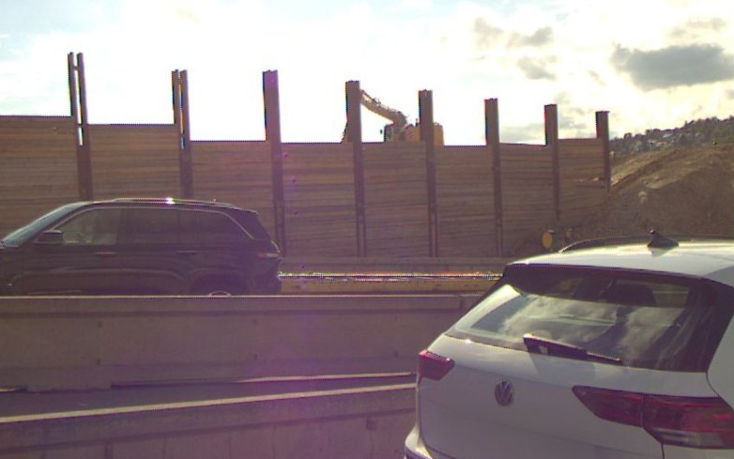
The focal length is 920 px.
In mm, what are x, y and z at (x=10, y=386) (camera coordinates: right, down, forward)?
(-3132, 1325, 7895)

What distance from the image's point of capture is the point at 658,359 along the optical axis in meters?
2.96

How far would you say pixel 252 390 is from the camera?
8.18 meters

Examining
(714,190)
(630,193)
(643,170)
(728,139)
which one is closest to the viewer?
(630,193)

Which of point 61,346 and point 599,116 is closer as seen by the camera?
point 61,346

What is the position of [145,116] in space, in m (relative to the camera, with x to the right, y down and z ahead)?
(-6.27, -3.06, 25.68)

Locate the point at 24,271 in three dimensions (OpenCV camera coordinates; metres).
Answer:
(-3.93, 0.47, 10.33)

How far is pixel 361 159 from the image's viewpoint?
30366 mm

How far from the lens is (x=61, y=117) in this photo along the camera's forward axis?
24201 mm

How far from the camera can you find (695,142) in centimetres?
4187

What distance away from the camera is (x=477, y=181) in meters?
33.5

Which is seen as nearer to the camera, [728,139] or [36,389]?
[36,389]

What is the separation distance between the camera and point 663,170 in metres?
36.0

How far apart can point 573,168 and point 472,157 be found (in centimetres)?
545

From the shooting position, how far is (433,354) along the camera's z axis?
10.6ft

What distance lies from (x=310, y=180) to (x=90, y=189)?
7.22m

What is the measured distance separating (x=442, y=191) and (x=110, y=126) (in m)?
12.3

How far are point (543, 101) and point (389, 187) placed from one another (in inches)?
330

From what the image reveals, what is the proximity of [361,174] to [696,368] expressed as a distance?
1078 inches

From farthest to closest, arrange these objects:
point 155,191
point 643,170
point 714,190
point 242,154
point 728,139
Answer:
point 728,139
point 643,170
point 714,190
point 242,154
point 155,191

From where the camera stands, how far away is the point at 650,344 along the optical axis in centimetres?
298

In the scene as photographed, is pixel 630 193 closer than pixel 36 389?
No

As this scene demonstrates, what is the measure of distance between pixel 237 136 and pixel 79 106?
16.1ft
